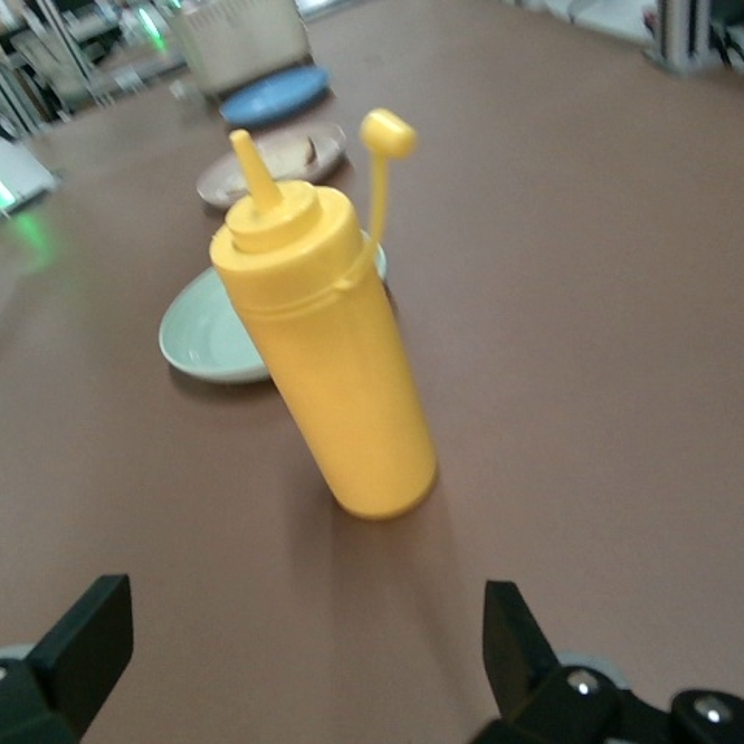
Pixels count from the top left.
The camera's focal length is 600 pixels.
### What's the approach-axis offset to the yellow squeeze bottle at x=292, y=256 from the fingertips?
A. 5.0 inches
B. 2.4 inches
B

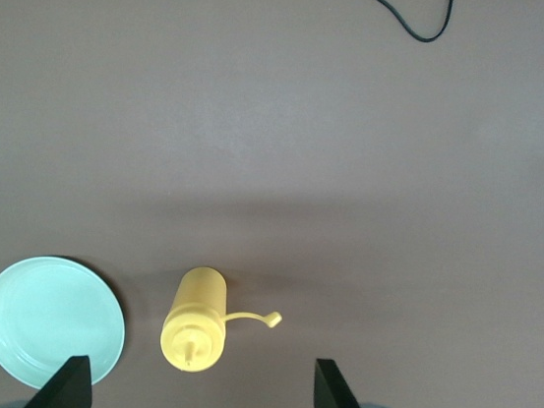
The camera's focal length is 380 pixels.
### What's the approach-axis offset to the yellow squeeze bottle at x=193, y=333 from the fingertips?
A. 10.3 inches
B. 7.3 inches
B

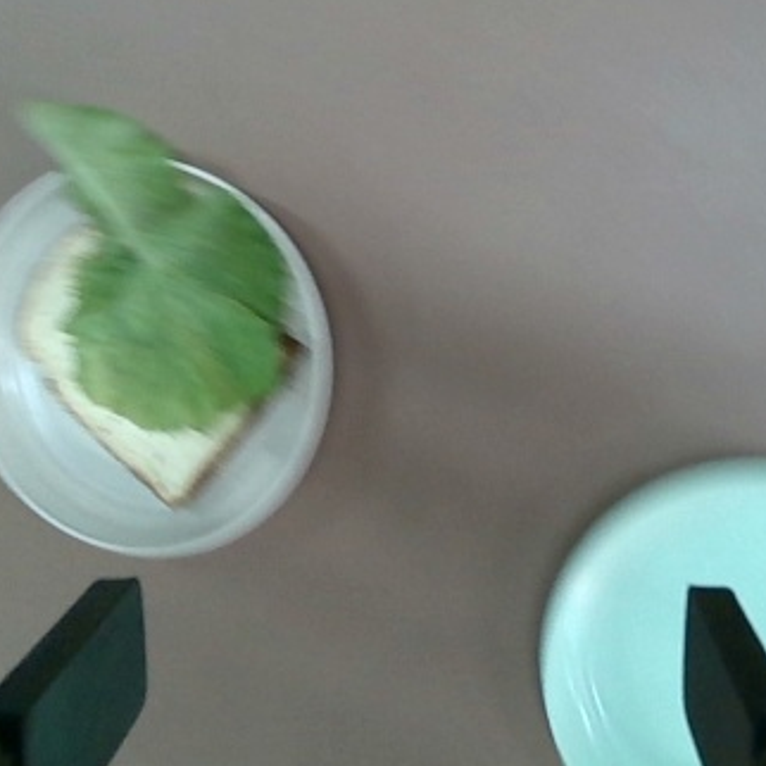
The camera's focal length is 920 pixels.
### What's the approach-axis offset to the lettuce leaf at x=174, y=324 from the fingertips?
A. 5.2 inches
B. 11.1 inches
B

